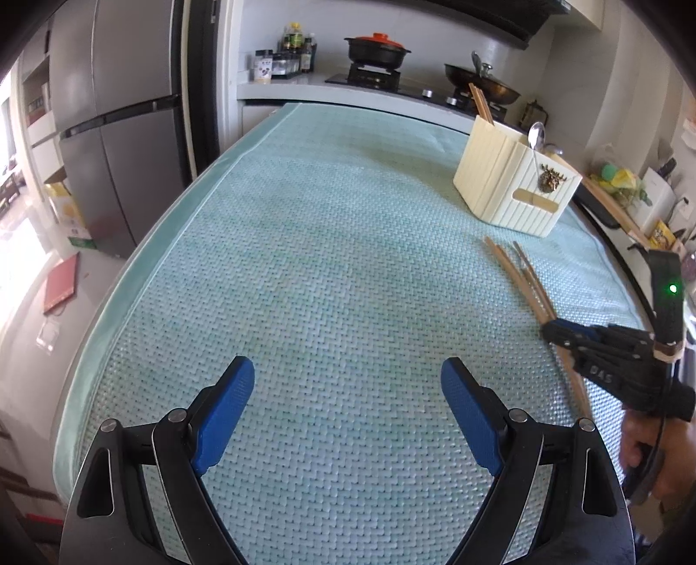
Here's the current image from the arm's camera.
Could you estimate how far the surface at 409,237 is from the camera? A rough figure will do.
27 cm
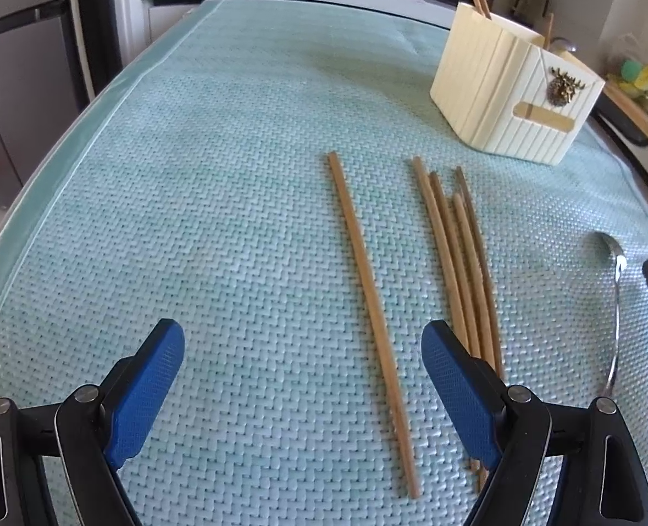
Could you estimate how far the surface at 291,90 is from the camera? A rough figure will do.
31 cm
